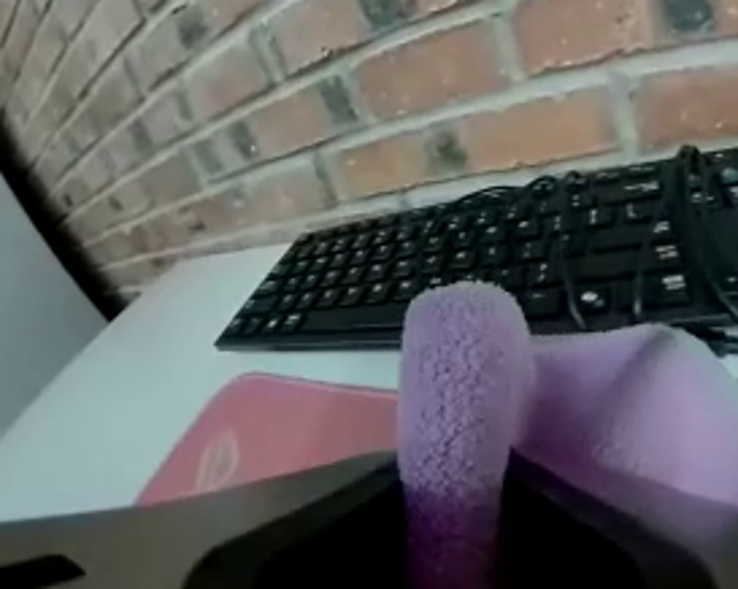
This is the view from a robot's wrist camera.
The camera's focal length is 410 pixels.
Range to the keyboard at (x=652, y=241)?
Looks like 147 mm.
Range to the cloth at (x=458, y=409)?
Looks like 87 mm.
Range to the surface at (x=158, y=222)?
Looks like 558 mm.
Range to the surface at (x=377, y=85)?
Looks like 271 mm.
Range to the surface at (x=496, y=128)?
Looks like 251 mm.
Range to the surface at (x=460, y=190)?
Looks like 298 mm.
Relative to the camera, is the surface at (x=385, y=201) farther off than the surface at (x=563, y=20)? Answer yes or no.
Yes
